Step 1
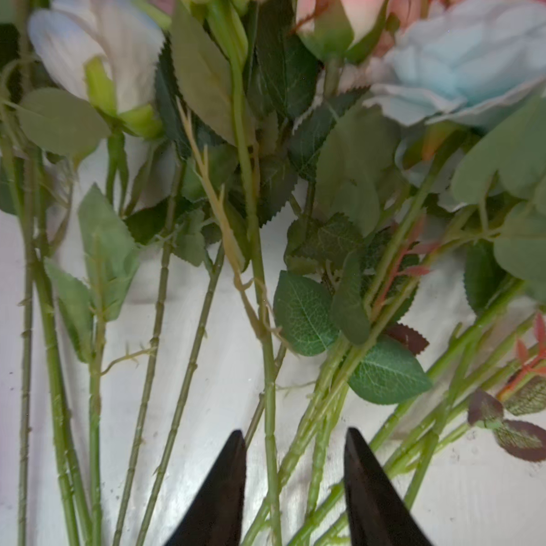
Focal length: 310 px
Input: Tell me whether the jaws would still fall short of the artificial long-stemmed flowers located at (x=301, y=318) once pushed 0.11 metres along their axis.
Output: No.
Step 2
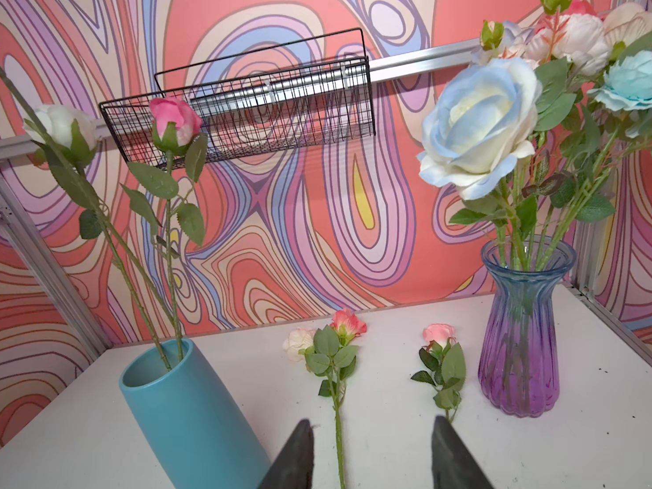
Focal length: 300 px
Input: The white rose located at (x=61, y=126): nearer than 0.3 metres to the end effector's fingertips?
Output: No.
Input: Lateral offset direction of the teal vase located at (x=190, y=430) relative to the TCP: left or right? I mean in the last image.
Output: Easy: left.
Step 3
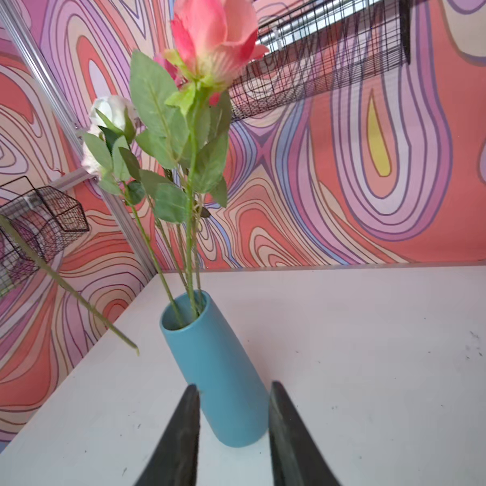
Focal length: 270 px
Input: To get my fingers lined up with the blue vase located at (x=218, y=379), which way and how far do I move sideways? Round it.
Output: 0.01 metres to the left, roughly.
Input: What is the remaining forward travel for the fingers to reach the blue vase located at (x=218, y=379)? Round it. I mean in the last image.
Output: About 0.17 metres, forward only.
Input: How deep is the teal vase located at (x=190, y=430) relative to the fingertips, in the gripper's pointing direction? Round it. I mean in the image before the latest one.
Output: 0.14 metres along the approach axis.
